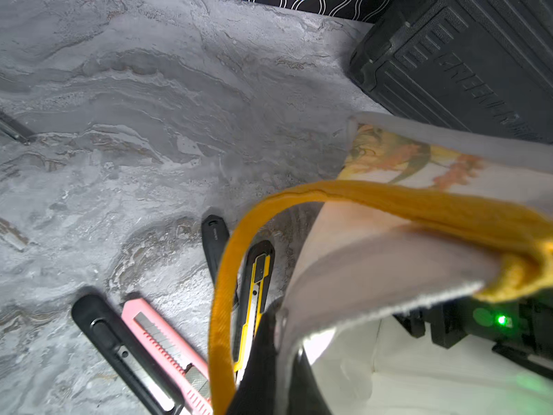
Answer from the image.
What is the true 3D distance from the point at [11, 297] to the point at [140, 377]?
13.8 centimetres
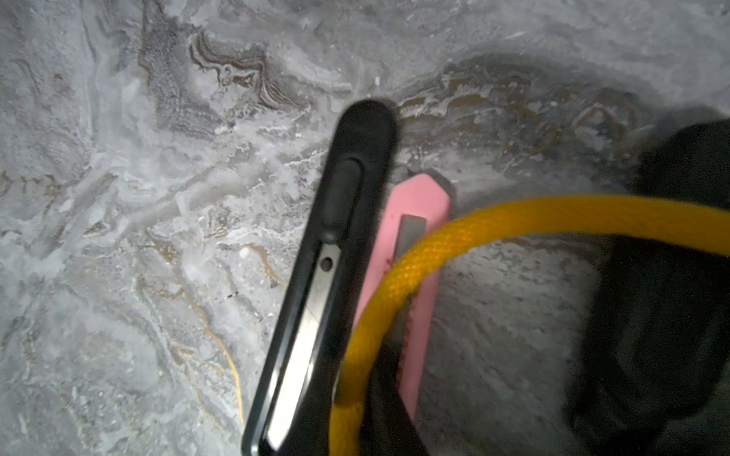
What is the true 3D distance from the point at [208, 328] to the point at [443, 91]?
14.7 centimetres
